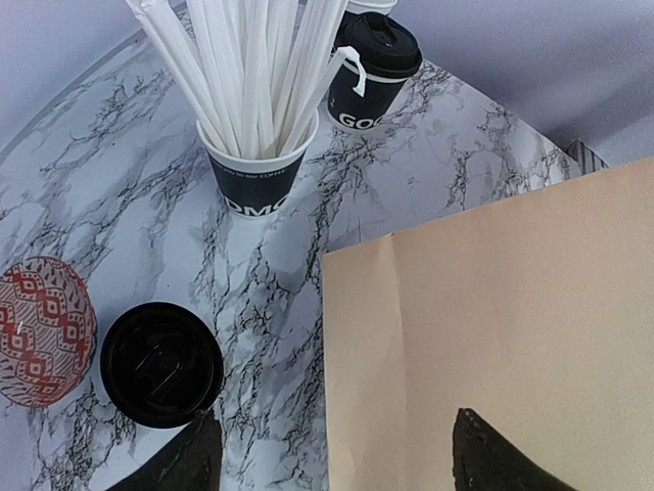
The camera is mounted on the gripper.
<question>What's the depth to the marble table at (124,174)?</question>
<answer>It's about 12.0 in away.</answer>
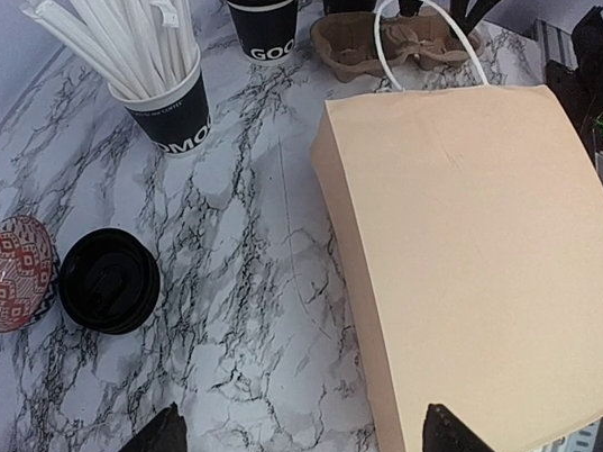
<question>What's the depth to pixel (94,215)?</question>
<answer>It's about 14.3 in away.</answer>
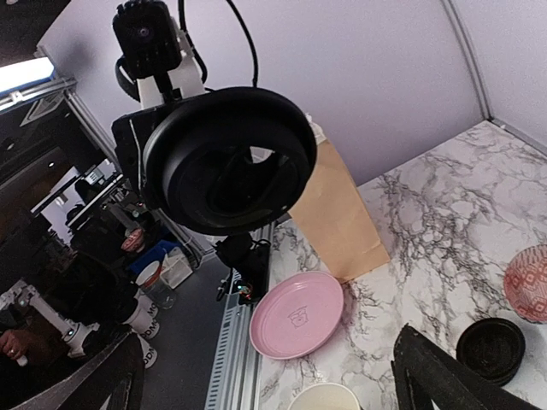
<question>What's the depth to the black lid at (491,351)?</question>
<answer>It's about 10.1 in away.</answer>
